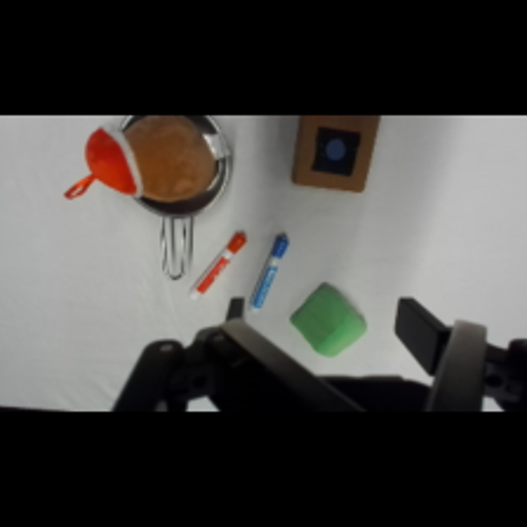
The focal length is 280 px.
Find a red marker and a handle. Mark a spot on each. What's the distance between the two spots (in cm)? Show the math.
Red marker: pixel (238, 241), depth ≈ 40.1 cm
Handle: pixel (172, 243), depth ≈ 41.5 cm
Gap across the image ≈ 9.7 cm
Depth gap = 41.5 - 40.1 = 1.4 cm
Straight-line distance = √(gap across the image² + depth gap²) = √(9.7² + 1.4²) = 9.8 cm
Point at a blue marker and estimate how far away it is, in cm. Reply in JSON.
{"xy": [281, 245], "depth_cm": 39.9}
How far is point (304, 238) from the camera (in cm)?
40.9
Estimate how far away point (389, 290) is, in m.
0.433
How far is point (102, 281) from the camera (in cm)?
43.7
